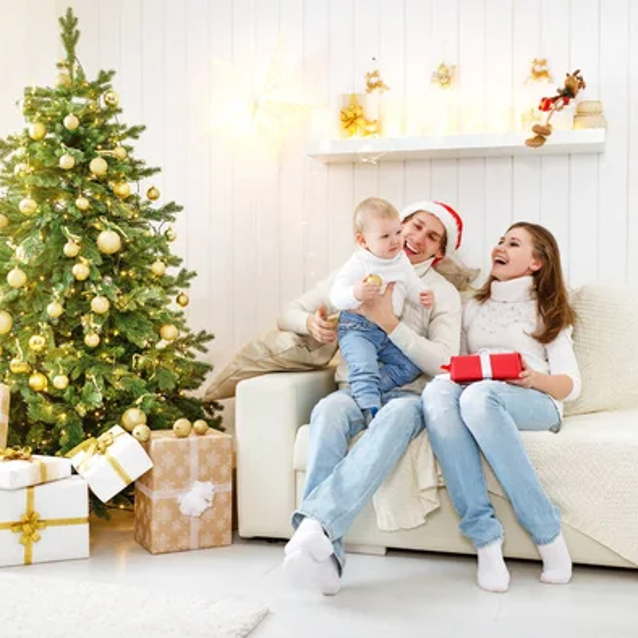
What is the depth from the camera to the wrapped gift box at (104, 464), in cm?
258.6
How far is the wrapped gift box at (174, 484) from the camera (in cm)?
263.1
